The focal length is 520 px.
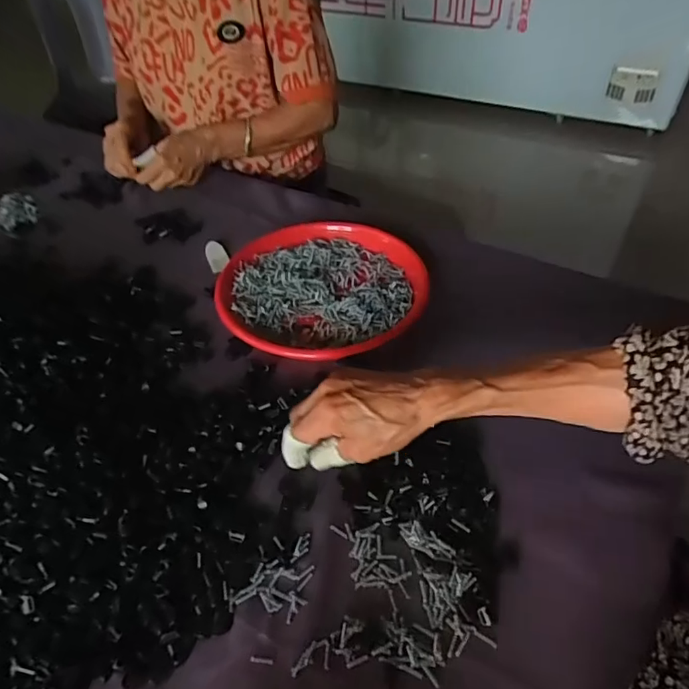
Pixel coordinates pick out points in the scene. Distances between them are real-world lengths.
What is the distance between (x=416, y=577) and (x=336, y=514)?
0.257 feet

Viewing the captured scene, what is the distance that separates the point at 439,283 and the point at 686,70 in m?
1.860

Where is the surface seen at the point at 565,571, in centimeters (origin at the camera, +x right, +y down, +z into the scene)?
(16.4, 16.9, 38.5)

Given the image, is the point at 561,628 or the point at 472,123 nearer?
the point at 561,628

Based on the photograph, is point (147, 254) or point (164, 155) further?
point (164, 155)

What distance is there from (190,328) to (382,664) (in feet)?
1.272

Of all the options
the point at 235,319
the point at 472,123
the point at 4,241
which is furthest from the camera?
the point at 472,123

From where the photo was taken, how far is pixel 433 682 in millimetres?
338

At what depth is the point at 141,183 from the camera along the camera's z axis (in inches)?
31.58

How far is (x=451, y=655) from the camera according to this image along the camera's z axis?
349 millimetres

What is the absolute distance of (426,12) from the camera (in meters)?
1.983

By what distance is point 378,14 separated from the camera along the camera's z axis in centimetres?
202.6

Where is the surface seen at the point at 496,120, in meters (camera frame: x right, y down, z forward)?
(0.650, -0.956, 2.213)

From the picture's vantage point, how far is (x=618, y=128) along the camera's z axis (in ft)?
6.305

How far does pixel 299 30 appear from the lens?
2.412 ft

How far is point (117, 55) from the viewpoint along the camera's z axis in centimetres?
89.3

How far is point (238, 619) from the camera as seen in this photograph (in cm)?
36.8

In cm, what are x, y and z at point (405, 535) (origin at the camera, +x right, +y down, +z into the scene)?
(4.7, 14.9, 40.5)

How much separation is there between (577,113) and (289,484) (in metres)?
2.031

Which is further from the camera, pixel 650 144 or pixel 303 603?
pixel 650 144

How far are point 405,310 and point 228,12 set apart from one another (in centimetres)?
51.5

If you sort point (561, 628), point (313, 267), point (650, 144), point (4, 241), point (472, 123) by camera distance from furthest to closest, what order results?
point (472, 123)
point (650, 144)
point (4, 241)
point (313, 267)
point (561, 628)

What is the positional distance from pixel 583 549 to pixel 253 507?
259 millimetres
